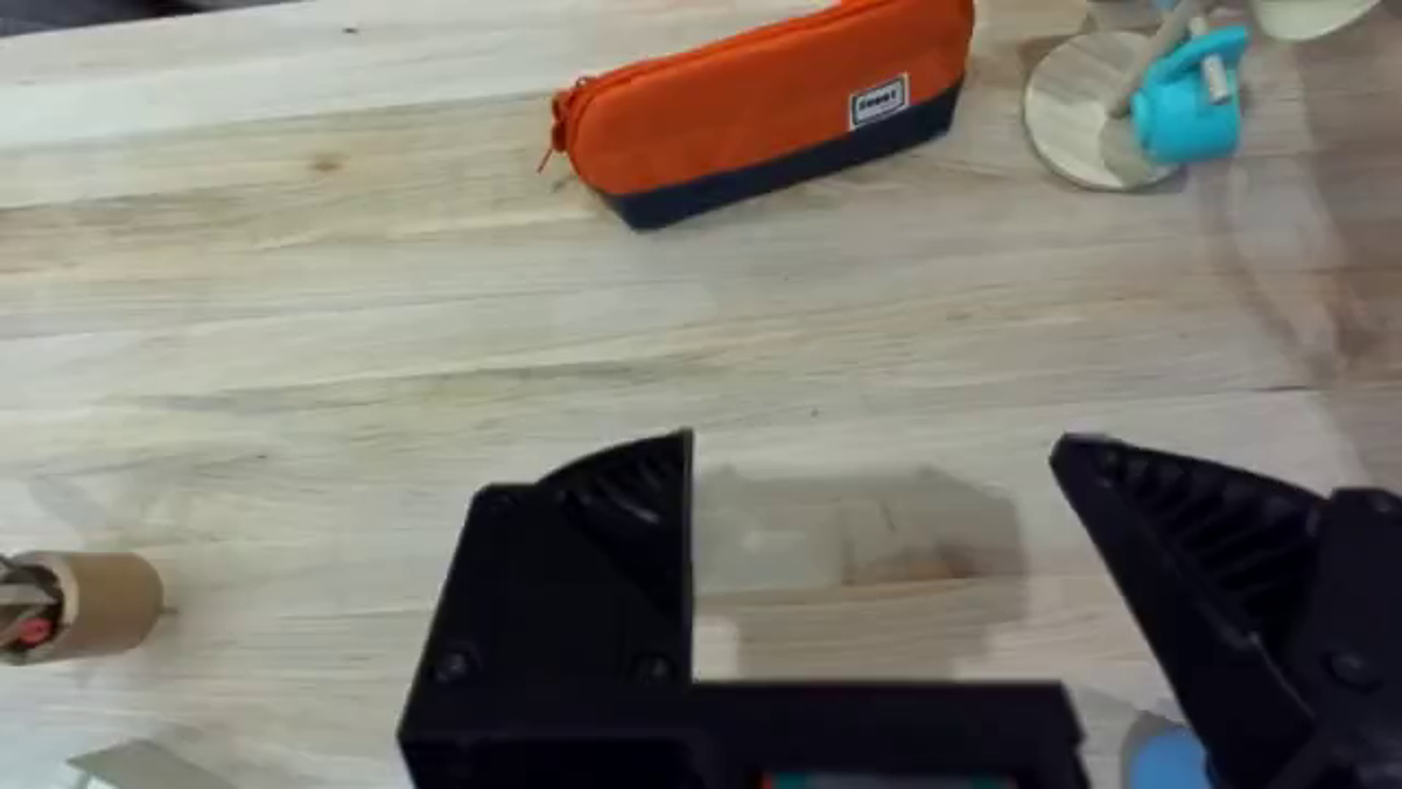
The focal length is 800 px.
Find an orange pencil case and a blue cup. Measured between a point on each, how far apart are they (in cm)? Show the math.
Orange pencil case: pixel (704, 128), depth ~ 43.6 cm
Blue cup: pixel (1186, 128), depth ~ 39.6 cm
Gap in the image plane ~ 23.9 cm
Depth gap = 43.6 - 39.6 = 4.0 cm
Distance = sqrt(gap in the image plane**2 + depth gap**2) = sqrt(23.9**2 + 4.0**2) = 24.2 cm
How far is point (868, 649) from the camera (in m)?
0.427
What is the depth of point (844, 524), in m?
0.443
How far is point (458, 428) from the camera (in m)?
0.480
